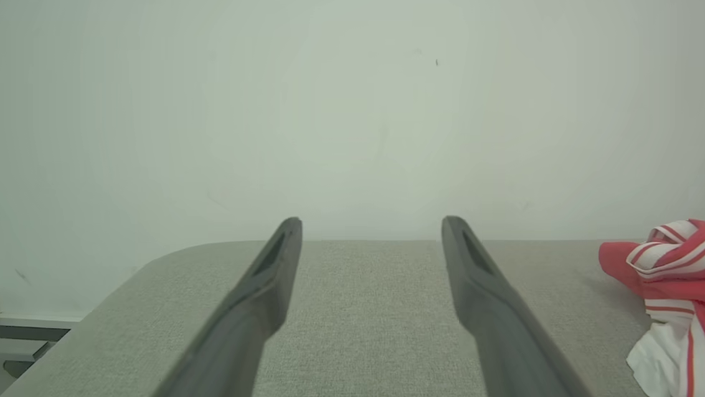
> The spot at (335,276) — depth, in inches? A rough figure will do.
About 16 in.
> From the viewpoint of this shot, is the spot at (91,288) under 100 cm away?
Yes.
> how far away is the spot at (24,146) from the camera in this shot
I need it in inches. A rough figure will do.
About 26 in.
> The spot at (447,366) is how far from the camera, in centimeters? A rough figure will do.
About 27 cm.
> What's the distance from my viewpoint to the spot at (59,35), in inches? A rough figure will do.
About 24 in.
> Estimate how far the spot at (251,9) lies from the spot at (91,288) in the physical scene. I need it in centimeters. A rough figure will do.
About 67 cm.
